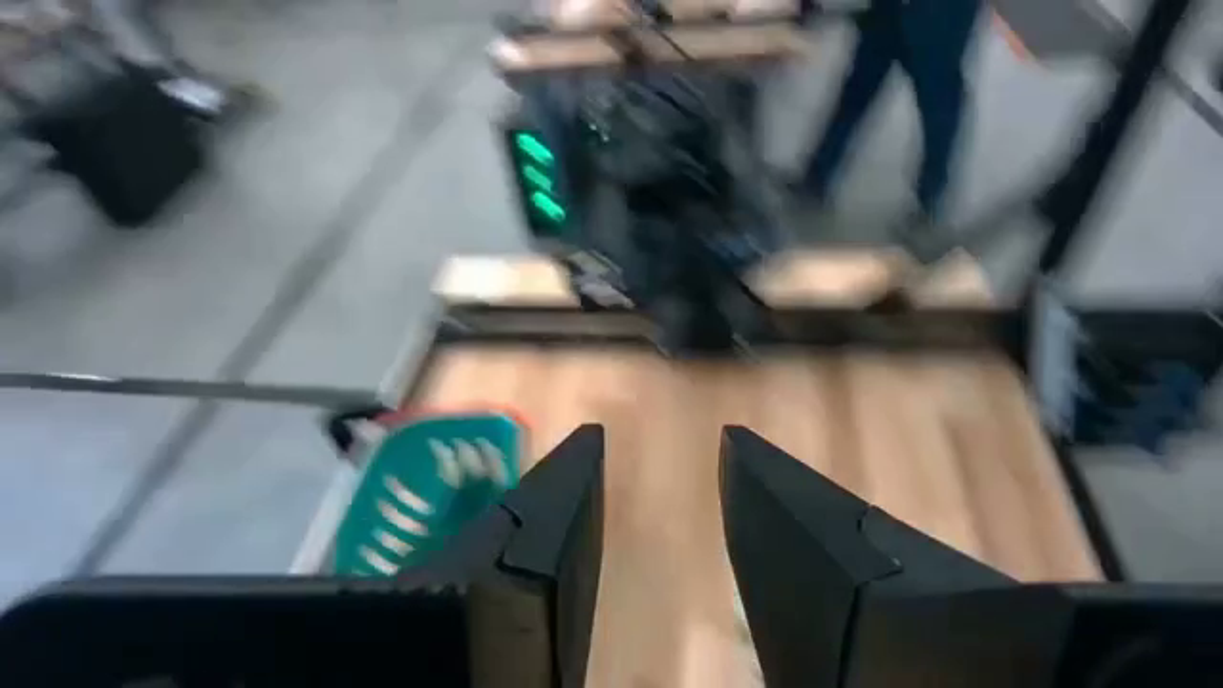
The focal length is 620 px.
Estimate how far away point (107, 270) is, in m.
2.811
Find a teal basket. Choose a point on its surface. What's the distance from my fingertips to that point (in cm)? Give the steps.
Where the fingertips would meet: pixel (672, 457), depth ≈ 11.0 cm
Teal basket: pixel (440, 476), depth ≈ 69.4 cm
Forward = object depth - fingertip depth = 69.4 - 11.0 = 58.4 cm
Right of the fingertips ≈ -20.7 cm
Down from the fingertips ≈ 12.4 cm
Distance = √(forward² + right² + down²) = √(58.4² + (-20.7)² + 12.4²) = 63.2 cm
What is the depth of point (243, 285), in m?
2.588
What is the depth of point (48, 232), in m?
3.125
